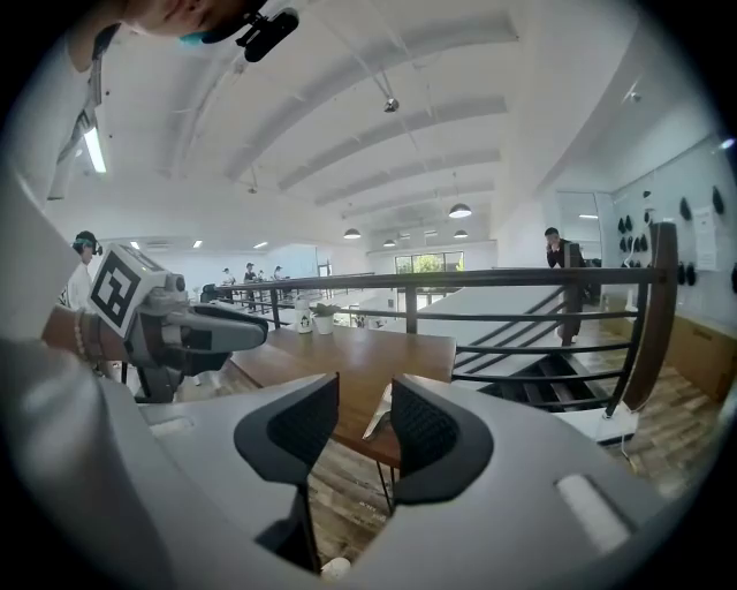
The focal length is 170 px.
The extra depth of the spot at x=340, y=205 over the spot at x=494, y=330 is 3.2 m.
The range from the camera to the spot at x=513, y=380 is 0.7 m.
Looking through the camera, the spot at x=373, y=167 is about 3.7 m away.
